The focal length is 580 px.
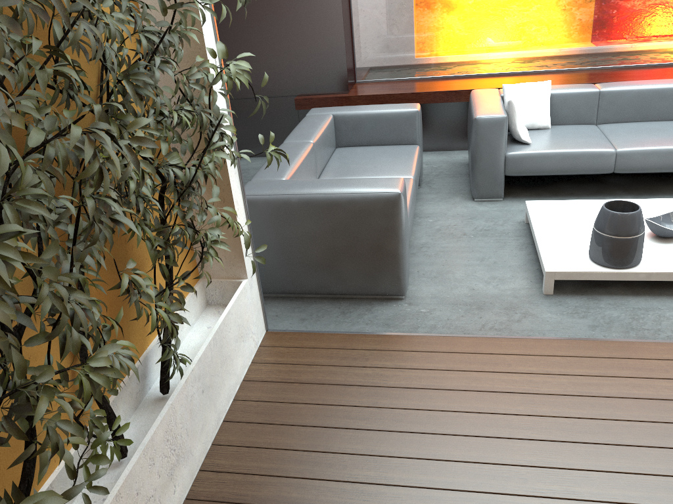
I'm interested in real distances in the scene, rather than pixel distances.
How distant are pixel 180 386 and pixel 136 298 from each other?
57cm

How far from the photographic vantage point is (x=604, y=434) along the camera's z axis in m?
2.27

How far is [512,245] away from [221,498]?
8.01 ft

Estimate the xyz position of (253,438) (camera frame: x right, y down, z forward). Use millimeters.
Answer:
(-346, 775, 2426)

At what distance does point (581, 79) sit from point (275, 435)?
14.2 feet

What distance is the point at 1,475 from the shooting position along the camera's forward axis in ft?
5.33

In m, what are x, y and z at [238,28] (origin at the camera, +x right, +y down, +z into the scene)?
(-0.91, -2.09, 5.44)

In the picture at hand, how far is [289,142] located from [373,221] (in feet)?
4.07

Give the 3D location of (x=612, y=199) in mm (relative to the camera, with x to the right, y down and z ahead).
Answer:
(2030, -389, 4281)

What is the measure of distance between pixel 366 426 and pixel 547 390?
0.81 meters

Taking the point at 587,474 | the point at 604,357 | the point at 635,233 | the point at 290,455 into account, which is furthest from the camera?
the point at 635,233

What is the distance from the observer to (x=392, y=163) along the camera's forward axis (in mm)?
4247

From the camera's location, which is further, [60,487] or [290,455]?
[290,455]

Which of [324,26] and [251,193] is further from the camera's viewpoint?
[324,26]

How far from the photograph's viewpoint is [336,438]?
238 cm

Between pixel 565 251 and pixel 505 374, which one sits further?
pixel 565 251

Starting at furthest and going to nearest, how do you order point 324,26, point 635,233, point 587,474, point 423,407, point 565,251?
point 324,26, point 565,251, point 635,233, point 423,407, point 587,474

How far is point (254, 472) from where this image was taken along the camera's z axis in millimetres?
2260

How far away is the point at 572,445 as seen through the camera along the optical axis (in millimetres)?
2241

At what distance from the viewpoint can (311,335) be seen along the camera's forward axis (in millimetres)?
3056

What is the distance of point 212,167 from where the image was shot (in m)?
2.02

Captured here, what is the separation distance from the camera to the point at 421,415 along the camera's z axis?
246cm

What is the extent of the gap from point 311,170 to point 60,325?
2.72 metres
